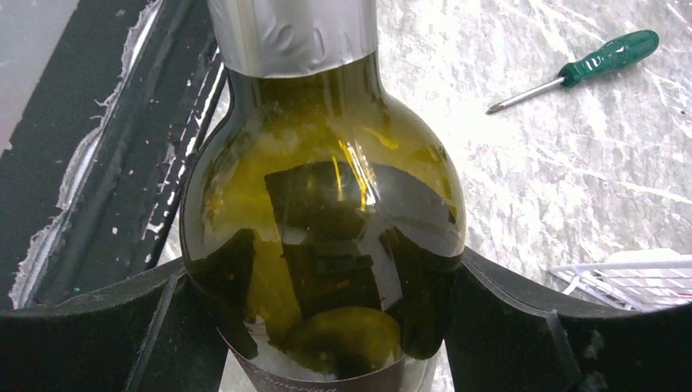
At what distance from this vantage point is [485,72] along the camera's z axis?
299mm

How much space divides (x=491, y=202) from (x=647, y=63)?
0.693 feet

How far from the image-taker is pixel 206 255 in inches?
3.27

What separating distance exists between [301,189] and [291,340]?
1.44 inches

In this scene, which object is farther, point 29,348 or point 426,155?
point 426,155

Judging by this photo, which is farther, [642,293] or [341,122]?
[642,293]

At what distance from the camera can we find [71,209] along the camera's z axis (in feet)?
0.775

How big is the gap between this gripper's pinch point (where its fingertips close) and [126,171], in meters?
0.186

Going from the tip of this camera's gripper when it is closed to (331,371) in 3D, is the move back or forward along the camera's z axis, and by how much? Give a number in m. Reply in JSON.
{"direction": "back", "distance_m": 0.062}

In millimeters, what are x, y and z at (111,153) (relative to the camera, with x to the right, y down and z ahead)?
(-170, -28, 248)

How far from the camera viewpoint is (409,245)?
0.270 ft

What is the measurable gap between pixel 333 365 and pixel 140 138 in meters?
0.238

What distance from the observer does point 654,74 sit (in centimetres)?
32.0

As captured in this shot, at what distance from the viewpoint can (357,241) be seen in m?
0.077

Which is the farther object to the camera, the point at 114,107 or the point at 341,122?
the point at 114,107

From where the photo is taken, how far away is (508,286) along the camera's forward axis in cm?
8.6

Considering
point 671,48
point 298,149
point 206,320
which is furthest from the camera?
point 671,48

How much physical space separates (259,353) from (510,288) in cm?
6.4

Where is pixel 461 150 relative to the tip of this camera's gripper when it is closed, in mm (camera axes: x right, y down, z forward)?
(93, -53, 133)

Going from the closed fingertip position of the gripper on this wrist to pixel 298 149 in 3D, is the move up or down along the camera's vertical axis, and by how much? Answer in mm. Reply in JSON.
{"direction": "up", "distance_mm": 28}

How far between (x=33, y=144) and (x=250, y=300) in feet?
0.854

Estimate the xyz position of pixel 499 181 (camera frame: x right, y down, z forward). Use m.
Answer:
(0.116, -0.010, 0.280)

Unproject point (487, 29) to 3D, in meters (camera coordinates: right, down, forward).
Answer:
(0.119, -0.144, 0.309)

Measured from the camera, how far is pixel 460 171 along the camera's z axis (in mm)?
278

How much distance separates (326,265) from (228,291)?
0.082 feet

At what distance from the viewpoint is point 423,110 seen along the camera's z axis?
0.935 feet

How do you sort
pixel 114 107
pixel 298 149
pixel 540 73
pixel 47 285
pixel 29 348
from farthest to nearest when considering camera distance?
pixel 540 73
pixel 114 107
pixel 47 285
pixel 298 149
pixel 29 348
